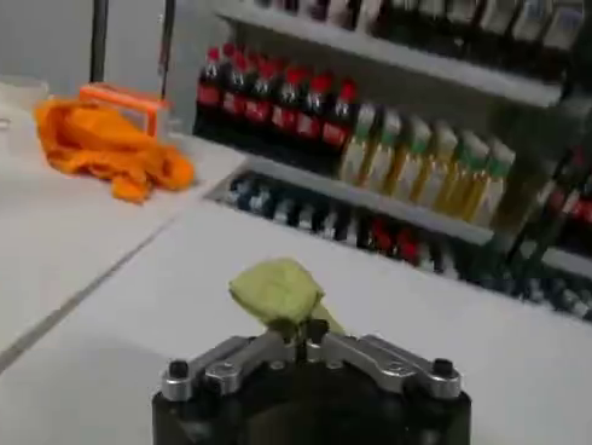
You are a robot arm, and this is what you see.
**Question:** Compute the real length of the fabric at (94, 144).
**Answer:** Best guess, 25 cm.

